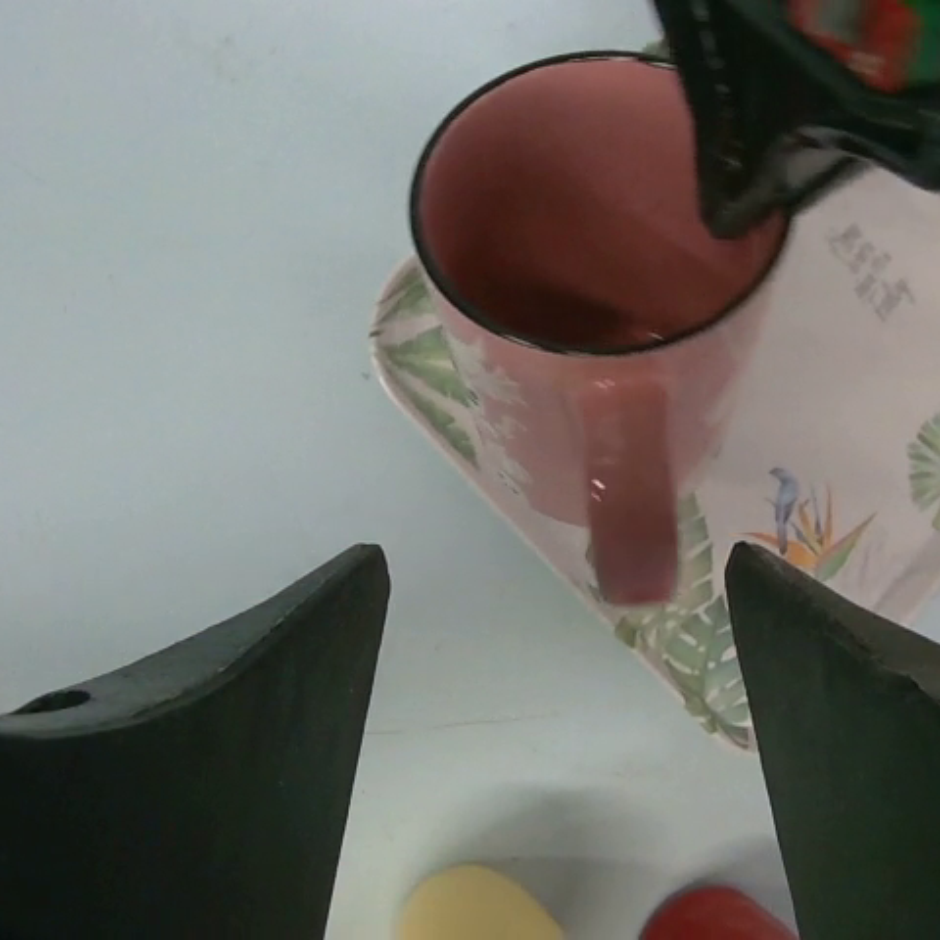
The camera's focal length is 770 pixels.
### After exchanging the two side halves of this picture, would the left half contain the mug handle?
Yes

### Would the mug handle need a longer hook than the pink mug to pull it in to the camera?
No

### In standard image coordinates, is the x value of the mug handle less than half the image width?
No

